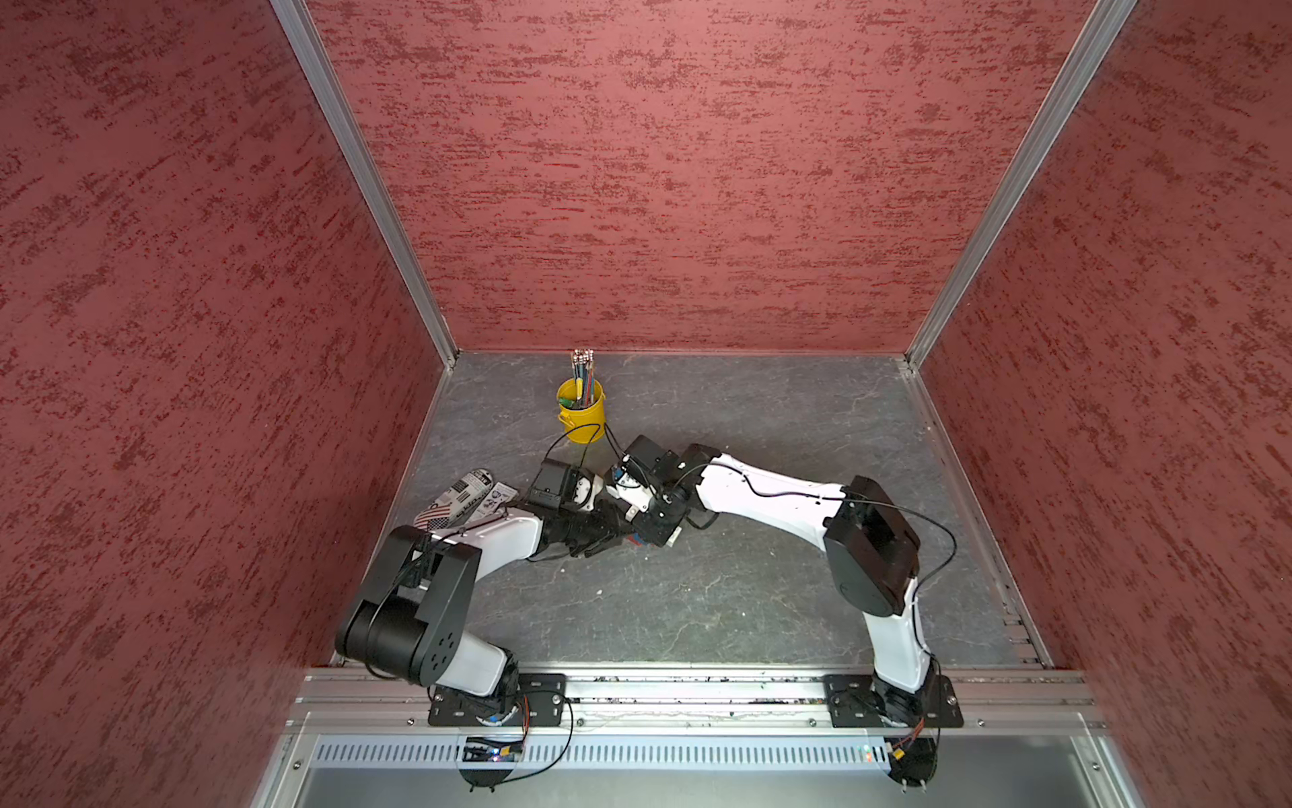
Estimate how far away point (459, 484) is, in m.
0.964
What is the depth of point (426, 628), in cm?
44.4
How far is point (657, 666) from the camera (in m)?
0.799
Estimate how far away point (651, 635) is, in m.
0.819
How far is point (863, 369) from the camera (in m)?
1.211
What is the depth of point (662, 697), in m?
0.769
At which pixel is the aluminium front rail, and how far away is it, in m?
(606, 703), 0.768 m
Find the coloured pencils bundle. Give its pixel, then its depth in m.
(584, 369), 0.977 m
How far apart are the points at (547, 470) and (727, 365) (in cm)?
60.3
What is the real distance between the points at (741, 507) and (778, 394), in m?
0.609
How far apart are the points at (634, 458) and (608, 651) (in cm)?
34.4
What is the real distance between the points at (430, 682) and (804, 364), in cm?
102.5
